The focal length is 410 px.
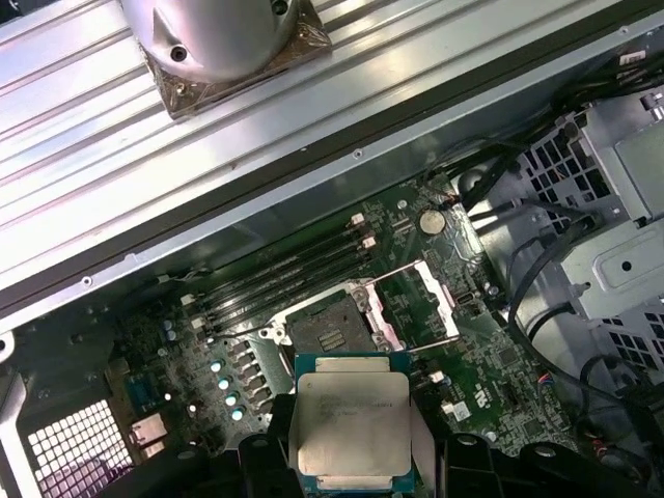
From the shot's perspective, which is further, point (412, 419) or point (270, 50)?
point (270, 50)

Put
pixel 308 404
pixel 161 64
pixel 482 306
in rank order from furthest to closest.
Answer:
1. pixel 161 64
2. pixel 482 306
3. pixel 308 404

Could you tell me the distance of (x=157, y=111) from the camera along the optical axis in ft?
1.233

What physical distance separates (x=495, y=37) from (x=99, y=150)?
37.4 cm

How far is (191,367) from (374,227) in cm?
18.6

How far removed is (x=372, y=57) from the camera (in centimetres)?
37.3

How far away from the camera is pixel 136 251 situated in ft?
0.619

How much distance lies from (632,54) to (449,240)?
0.541 feet

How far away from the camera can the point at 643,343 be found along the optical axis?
11.63 inches

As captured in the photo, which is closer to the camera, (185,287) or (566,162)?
(566,162)

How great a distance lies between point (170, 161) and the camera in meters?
0.371

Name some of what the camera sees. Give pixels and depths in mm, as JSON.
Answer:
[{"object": "cpu cover", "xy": [417, 301], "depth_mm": 331}]

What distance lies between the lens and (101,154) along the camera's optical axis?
0.373 meters

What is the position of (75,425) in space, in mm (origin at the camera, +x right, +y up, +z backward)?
(-160, -108, -256)

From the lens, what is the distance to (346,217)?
13.18 inches

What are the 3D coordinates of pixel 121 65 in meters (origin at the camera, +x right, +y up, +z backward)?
(-0.193, 0.175, -0.379)

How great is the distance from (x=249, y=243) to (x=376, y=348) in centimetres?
12.9

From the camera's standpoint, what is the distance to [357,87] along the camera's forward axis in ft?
1.215
